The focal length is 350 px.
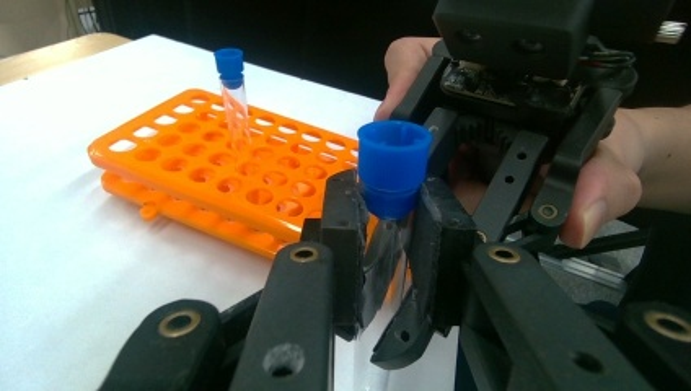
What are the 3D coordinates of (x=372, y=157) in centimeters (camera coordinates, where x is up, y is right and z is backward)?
(0.9, 0.7, -8.9)

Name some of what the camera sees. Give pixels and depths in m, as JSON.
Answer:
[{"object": "blue-capped tube", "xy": [393, 175], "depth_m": 0.090}]

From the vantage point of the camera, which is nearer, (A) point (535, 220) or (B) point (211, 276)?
(A) point (535, 220)

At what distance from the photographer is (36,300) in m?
0.208

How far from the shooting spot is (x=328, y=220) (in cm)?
8.0

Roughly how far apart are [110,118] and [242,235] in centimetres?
22.7

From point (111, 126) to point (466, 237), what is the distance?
381mm

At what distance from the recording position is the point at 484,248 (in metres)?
0.074

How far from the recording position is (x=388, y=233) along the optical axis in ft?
0.311

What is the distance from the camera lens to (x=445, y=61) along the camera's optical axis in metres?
0.141

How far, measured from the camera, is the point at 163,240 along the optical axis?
10.04 inches

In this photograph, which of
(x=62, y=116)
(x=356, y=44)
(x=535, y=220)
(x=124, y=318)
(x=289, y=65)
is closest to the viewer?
(x=535, y=220)

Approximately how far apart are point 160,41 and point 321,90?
25.6 centimetres

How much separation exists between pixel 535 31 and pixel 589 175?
5.6 cm

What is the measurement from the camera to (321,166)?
0.272 metres

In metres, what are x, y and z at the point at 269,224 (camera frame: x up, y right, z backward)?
(-0.019, -0.047, -0.223)

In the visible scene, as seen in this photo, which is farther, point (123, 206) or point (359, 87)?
point (359, 87)

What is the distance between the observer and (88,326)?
0.663ft
